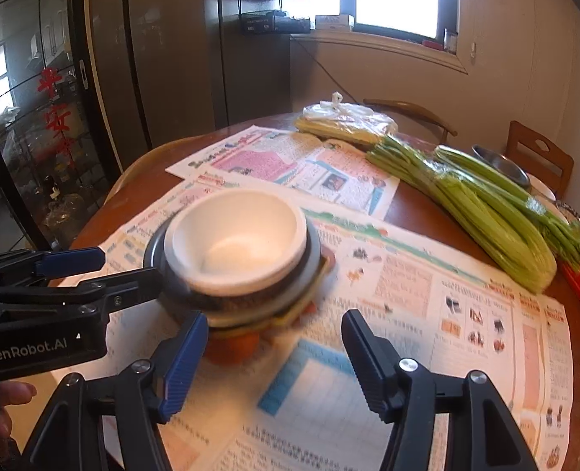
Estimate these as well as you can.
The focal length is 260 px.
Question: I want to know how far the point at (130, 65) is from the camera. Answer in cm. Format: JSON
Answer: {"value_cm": 82.4}

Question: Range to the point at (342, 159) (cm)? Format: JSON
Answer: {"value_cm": 46.1}

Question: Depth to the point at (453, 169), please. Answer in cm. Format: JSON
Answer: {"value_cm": 36.7}

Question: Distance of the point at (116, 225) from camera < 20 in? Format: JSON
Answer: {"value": true}

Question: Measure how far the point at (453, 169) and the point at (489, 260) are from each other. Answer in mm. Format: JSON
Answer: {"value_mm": 167}

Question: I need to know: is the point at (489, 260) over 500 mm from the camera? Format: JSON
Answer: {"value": false}

